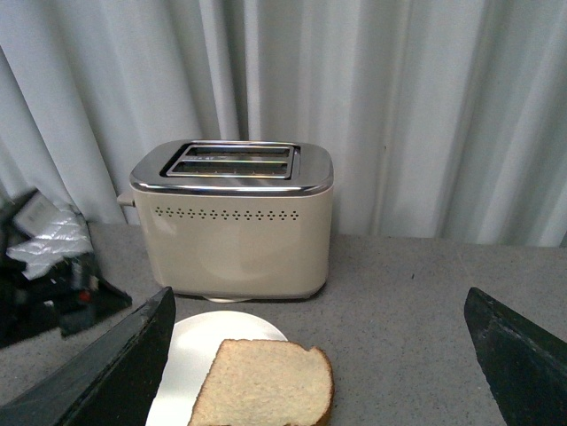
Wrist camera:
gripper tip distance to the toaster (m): 0.315
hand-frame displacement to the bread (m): left: 0.032, down: 0.259 and forward: 0.153
